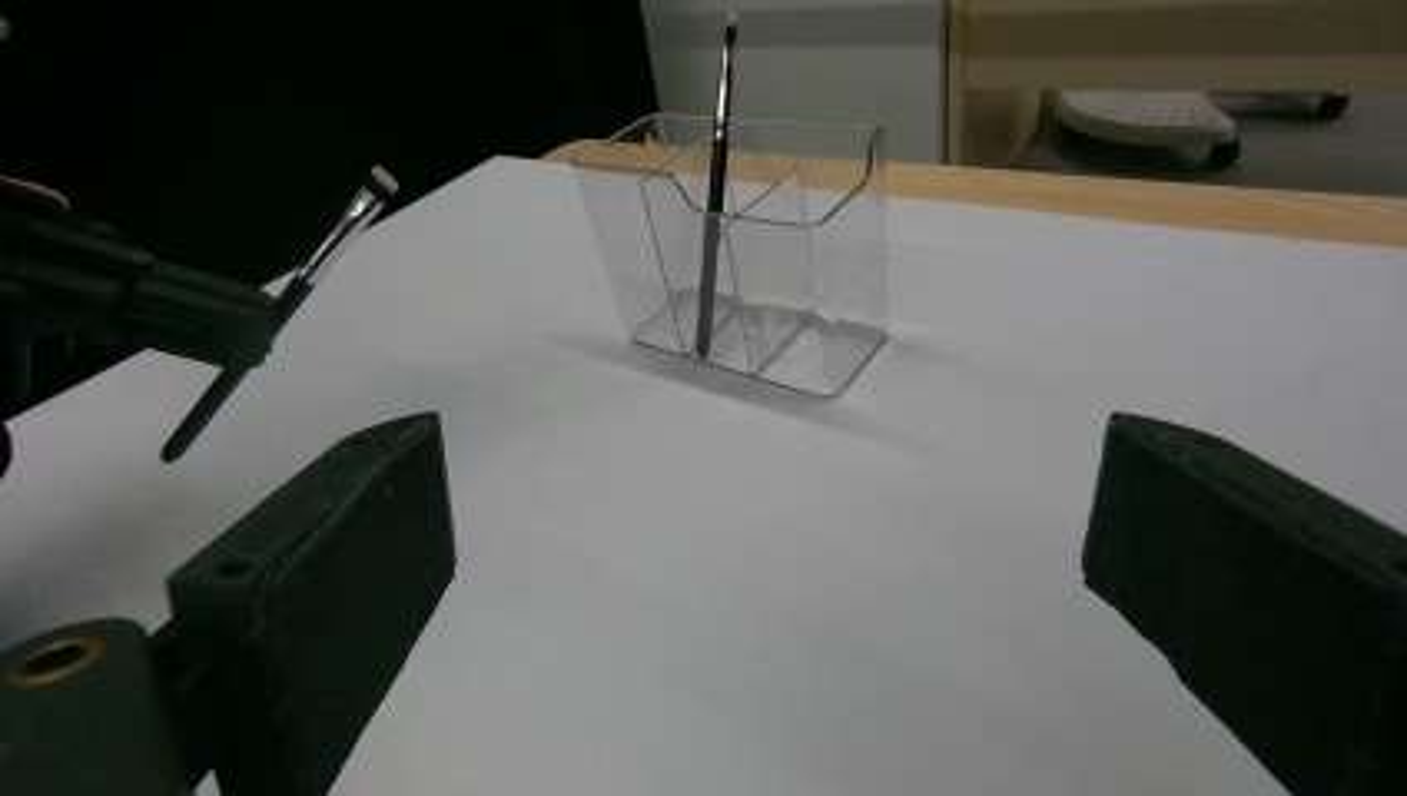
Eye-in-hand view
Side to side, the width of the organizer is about 0.133 meters.
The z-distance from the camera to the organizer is 0.302 meters.
